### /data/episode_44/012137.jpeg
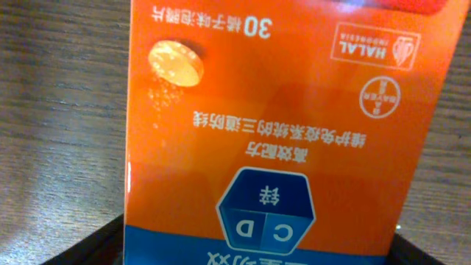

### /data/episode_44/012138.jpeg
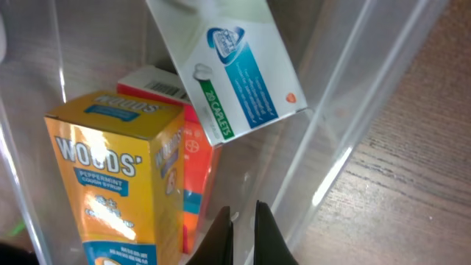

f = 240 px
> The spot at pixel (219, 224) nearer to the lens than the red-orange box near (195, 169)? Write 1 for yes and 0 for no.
1
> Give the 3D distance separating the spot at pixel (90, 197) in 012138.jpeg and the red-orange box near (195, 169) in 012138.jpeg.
0.062m.
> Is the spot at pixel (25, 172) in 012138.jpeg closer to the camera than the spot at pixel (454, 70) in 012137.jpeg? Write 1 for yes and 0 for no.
0
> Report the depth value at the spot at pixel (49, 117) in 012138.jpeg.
0.112m.
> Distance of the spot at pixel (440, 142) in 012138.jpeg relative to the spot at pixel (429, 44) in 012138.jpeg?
0.070m.
